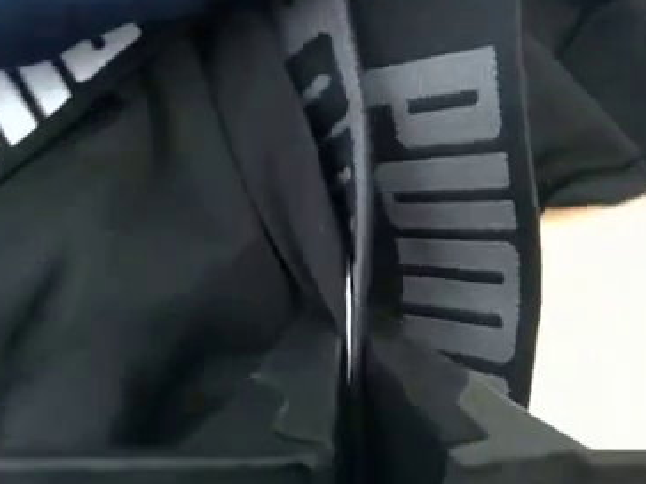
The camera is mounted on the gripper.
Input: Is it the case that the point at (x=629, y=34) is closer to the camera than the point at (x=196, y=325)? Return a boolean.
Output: false
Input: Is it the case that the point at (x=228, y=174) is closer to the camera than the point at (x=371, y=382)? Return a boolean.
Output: false
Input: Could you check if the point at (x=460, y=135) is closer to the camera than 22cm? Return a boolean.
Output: true
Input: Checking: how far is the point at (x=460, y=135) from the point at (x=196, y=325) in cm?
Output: 6.0
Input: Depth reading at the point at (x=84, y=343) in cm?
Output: 10.5
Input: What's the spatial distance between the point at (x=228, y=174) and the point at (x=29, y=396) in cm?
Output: 5.6
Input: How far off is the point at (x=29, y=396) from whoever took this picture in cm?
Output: 10.3
